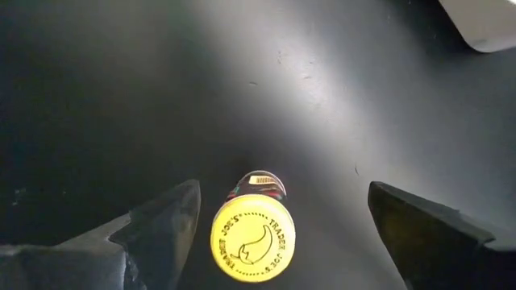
Operator: What is the separation between the fingertips and the yellow-lidded jar at pixel (251, 236)? Use cm.
Robot: 5.0 centimetres.
